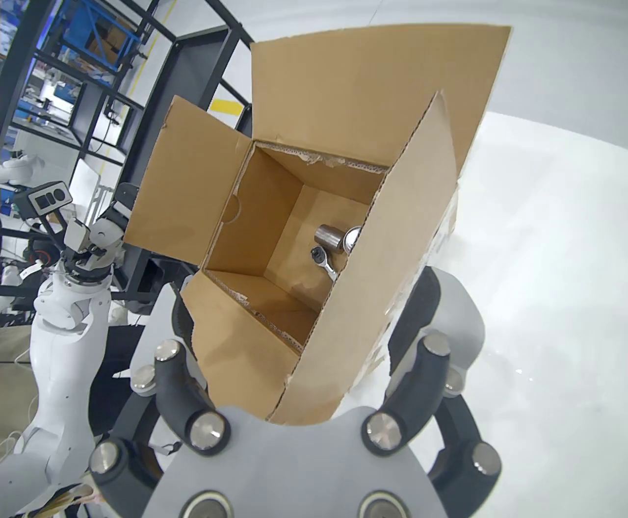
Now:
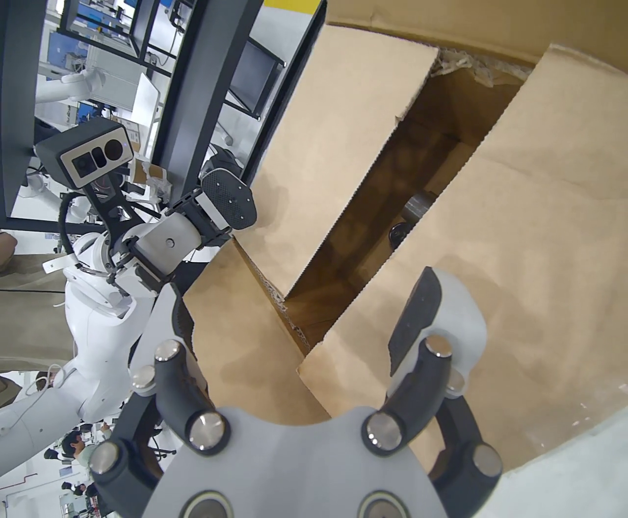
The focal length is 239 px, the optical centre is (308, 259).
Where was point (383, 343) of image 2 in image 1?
[306, 287]
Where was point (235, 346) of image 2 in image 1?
[212, 340]
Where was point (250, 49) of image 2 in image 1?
hidden
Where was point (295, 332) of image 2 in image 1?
[256, 314]
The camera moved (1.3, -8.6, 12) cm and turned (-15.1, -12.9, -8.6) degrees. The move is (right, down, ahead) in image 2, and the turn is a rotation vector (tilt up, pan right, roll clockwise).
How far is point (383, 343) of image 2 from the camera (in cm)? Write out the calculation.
Match in image 1: (306, 287)
Lens distortion: small
With the camera's turn undone = (306, 287) rotated by (15.1, 12.9, 8.6) degrees = (361, 227)
Shift in y = 227 − 343 = -116 px
Pixels from centre = 227 − 259 = -32 px
Depth = (focal length × move down − pixels from centre × move ahead) / shift = (239 × (-8.6) − (-32) × 12) / (-116) = (-2055.4 − (-384)) / (-116) = -1671.4 / (-116) = 14.4 cm
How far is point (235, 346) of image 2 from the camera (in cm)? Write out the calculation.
Match in image 1: (212, 340)
Lens distortion: small
With the camera's turn undone = (212, 340) rotated by (15.1, 12.9, 8.6) degrees = (268, 262)
Shift in y = 262 − 346 = -84 px
Pixels from centre = 262 − 259 = 3 px
Depth = (focal length × move down − pixels from centre × move ahead) / shift = (239 × (-8.6) − 3 × 12) / (-84) = (-2055.4 − 36) / (-84) = -2091.4 / (-84) = 24.9 cm
